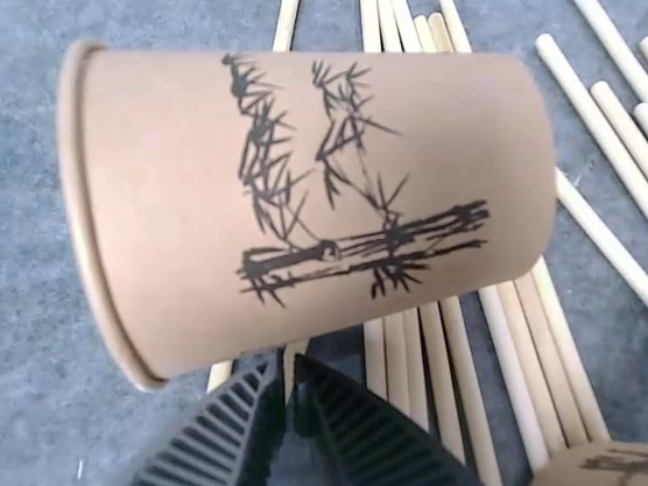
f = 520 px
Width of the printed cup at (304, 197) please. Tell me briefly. Approximately 4.8 cm.
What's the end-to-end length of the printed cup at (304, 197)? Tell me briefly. Roughly 7.8 cm.
